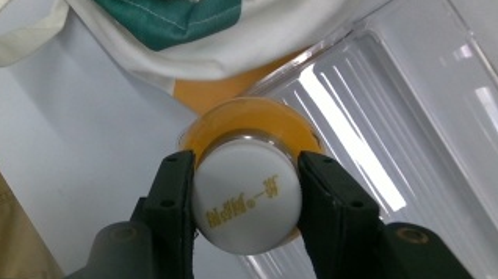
### If I'm looking through this camera, how far away is the white cap?
8.8 centimetres.

### Can you tell whether the white cap is broader than 5.7 centimetres? Answer yes or no.
No.

